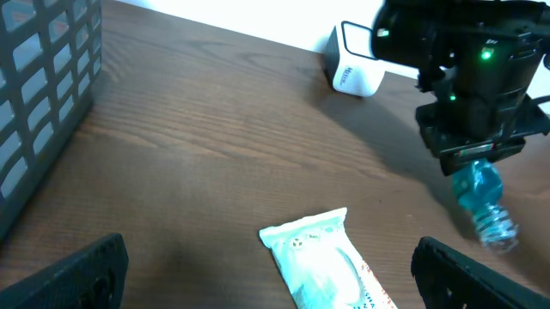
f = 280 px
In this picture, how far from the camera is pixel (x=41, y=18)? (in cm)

15.9 centimetres

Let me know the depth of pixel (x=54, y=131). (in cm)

21.0 centimetres

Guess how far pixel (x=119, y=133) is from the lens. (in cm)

28.4 centimetres

